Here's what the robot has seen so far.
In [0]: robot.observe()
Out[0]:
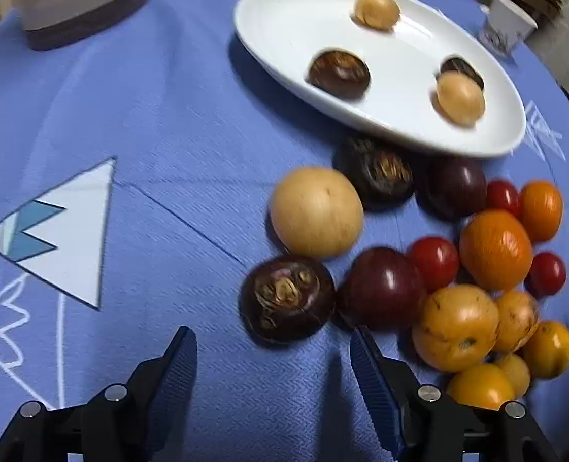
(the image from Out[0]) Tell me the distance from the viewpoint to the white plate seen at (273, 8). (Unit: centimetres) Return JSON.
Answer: {"answer_cm": 23.1}
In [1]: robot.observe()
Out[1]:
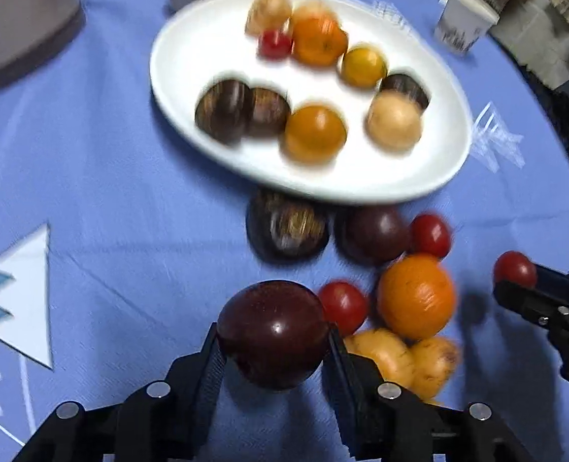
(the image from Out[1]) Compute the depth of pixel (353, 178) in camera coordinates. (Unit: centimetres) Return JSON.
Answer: {"answer_cm": 20.3}
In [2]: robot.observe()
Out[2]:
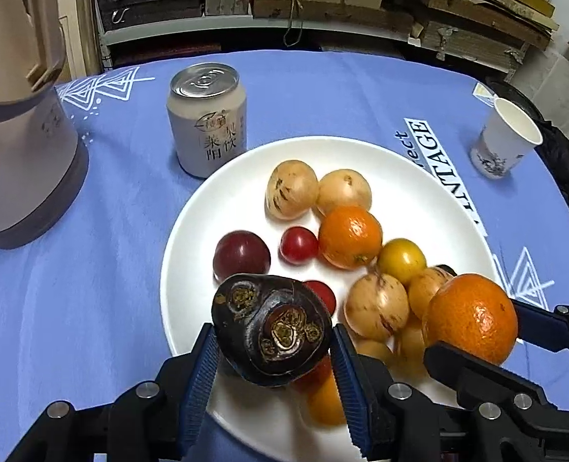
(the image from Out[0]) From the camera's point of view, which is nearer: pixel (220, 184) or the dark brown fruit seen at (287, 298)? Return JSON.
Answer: {"answer": "dark brown fruit seen at (287, 298)"}
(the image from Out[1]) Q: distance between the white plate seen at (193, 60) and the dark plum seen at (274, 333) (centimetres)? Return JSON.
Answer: {"answer_cm": 21.8}
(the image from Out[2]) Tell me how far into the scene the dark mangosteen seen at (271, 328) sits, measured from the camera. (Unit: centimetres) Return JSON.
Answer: {"answer_cm": 10.5}
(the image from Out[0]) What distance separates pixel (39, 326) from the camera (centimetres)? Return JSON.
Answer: {"answer_cm": 12.2}
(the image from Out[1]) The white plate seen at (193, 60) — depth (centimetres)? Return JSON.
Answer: {"answer_cm": 21.6}
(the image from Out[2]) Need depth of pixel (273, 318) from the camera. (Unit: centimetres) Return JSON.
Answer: {"answer_cm": 10.7}
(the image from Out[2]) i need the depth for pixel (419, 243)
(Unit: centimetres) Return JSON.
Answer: {"answer_cm": 25.7}
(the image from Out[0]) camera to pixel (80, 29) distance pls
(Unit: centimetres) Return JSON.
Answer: {"answer_cm": 21.7}
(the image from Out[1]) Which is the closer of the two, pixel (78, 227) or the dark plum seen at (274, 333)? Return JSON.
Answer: {"answer": "dark plum seen at (274, 333)"}
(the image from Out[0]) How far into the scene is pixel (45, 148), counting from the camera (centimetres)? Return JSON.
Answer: {"answer_cm": 16.6}
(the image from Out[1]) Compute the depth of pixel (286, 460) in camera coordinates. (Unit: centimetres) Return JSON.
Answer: {"answer_cm": 13.9}
